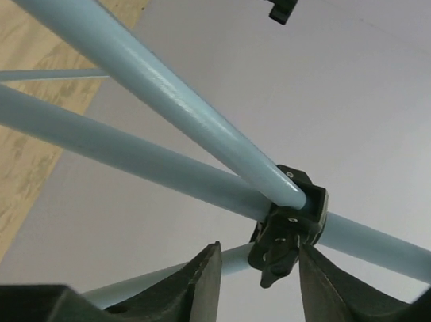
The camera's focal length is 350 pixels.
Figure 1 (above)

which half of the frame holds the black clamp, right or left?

right

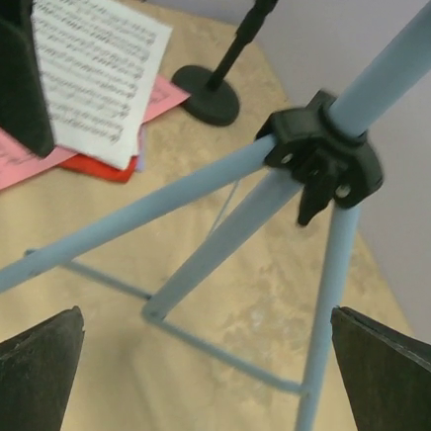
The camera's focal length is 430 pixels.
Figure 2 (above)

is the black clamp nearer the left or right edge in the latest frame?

right

